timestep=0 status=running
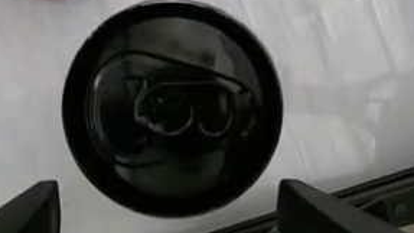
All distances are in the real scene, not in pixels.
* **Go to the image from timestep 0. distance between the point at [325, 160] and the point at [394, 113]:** 4.4 centimetres
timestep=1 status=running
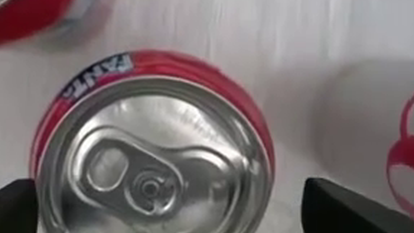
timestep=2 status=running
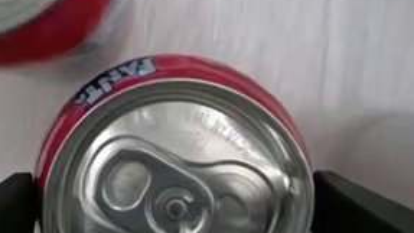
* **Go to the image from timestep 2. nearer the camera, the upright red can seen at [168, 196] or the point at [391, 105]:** The upright red can seen at [168, 196]
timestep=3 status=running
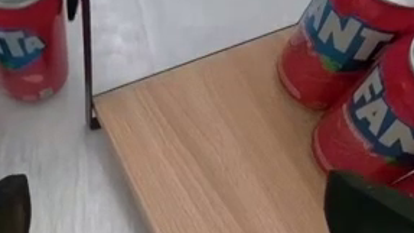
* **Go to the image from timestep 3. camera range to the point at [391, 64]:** 27.6 centimetres
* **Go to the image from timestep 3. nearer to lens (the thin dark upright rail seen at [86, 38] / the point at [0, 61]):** The thin dark upright rail seen at [86, 38]
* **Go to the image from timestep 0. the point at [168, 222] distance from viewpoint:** 28.3 centimetres
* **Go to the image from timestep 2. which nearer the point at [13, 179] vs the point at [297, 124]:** The point at [13, 179]
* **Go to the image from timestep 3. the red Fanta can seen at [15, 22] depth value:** 28.7 centimetres
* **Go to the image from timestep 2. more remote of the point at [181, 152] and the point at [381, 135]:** The point at [381, 135]
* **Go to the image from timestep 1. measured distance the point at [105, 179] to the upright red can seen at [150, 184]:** 1.0 centimetres
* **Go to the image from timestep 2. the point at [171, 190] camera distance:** 9.8 centimetres
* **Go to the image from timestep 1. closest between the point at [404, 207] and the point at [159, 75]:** The point at [159, 75]
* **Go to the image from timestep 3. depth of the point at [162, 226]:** 32.0 centimetres
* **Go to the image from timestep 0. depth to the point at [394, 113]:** 27.3 centimetres
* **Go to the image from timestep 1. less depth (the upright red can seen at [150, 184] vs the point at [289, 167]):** The upright red can seen at [150, 184]
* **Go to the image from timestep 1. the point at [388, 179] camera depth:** 17.9 centimetres
